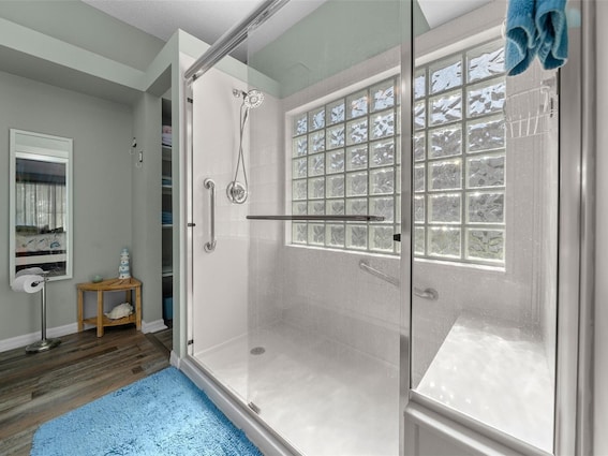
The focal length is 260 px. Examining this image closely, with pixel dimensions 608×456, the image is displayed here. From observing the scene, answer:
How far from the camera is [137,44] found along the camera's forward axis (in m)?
2.66

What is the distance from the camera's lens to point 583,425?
0.52 meters

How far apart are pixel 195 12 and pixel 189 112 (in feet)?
4.00

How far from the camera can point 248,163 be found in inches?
75.3

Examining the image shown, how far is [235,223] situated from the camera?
2.07 metres

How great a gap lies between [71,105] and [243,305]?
2.39 m

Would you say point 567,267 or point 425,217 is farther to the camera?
point 425,217

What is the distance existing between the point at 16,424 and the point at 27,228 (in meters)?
1.54

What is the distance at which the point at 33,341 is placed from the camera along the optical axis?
2.31 m

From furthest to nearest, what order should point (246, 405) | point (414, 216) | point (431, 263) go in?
point (246, 405) → point (431, 263) → point (414, 216)

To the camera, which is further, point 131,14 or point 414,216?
point 131,14

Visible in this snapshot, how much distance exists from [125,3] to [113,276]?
248cm

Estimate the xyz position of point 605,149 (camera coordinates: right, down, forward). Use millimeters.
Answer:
(556, -144, 458)

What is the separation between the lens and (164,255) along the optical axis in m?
2.90

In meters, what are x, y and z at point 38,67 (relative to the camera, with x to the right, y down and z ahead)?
(-2.03, -1.23, 2.14)

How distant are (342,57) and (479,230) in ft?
3.72

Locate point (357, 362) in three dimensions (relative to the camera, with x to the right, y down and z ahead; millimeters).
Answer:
(303, 746, 1461)

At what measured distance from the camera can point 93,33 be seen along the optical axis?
7.98ft

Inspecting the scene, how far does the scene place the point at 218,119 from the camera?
2047 millimetres

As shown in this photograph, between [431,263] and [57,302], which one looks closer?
[431,263]

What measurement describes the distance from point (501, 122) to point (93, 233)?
10.7 ft

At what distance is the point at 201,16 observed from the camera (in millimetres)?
2461

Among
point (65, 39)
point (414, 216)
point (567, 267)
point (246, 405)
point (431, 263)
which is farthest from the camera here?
point (65, 39)
